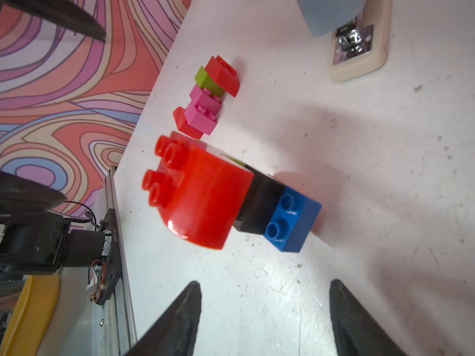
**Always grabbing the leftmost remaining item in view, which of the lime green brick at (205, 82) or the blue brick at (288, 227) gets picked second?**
The blue brick

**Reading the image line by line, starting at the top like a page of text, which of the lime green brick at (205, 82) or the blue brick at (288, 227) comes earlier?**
The lime green brick

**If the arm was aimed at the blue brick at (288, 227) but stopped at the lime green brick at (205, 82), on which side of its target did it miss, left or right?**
Left

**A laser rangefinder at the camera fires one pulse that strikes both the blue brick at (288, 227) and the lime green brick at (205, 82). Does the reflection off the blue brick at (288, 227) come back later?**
No

